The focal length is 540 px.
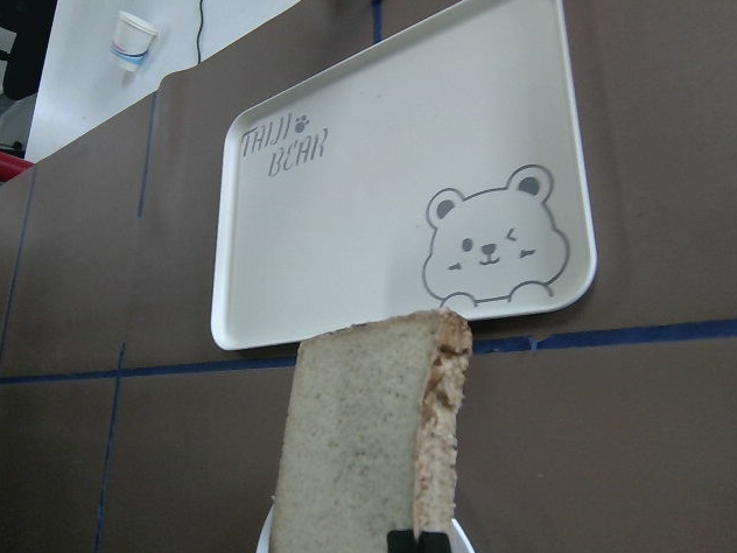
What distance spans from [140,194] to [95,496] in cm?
38.9

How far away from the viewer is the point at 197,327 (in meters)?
0.596

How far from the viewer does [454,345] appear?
7.11 inches

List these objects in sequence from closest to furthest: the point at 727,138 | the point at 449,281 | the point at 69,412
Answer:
the point at 727,138
the point at 449,281
the point at 69,412

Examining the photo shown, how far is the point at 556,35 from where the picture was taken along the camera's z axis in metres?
0.398

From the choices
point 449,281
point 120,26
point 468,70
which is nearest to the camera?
point 449,281

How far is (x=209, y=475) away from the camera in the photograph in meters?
0.530

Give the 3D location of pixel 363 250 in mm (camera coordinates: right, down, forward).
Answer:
(-5, -23, 469)

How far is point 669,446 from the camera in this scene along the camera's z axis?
0.298 m

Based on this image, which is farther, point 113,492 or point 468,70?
point 113,492

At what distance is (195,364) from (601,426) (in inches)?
16.48

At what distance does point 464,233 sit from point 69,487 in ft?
2.013

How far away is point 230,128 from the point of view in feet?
2.048

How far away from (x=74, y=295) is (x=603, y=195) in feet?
2.451

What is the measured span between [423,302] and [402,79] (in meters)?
0.208

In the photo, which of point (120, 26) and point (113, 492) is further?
point (120, 26)

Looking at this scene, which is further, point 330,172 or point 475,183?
point 330,172

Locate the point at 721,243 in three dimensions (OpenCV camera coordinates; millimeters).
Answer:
(201, -19, 305)

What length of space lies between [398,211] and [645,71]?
204mm

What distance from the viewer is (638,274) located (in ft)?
1.076

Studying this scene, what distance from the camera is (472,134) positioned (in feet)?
1.395

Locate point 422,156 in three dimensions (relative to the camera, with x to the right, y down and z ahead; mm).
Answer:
(45, -100, 451)

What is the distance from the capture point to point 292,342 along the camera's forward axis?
492 millimetres
